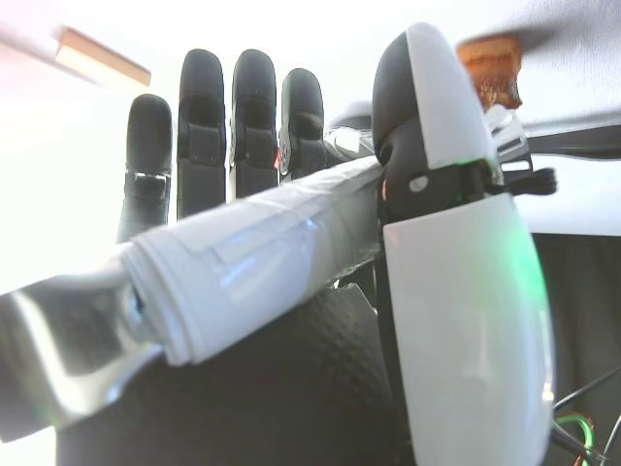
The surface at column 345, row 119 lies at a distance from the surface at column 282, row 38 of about 8.9 centimeters.
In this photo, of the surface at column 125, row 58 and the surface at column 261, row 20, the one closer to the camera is the surface at column 261, row 20.
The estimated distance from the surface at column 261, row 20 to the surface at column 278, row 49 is 2.2 centimeters.
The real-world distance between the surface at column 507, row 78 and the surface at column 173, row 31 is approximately 20.4 centimeters.
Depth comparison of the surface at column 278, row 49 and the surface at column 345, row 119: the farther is the surface at column 345, row 119.
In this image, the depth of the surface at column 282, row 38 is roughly 18.6 centimeters.
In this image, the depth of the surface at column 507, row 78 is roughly 15.6 centimeters.
